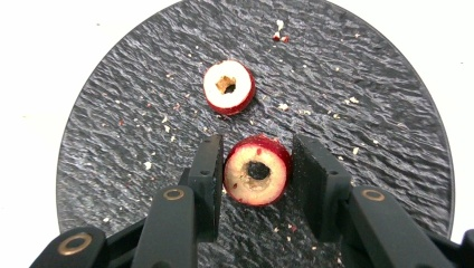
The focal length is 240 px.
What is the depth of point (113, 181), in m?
0.148
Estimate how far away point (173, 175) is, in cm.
14.6
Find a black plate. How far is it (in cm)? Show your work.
Pixel: (338, 63)
Endpoints: (71, 116), (440, 118)
Apparent size = √((440 − 71)² + (118 − 116)²) = 369 px
Real size ≈ 20.2 cm
Depth = focal length × real size ÷ apparent size = 240 × 20.2 ÷ 369 = 13.1 cm
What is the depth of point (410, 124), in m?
0.118
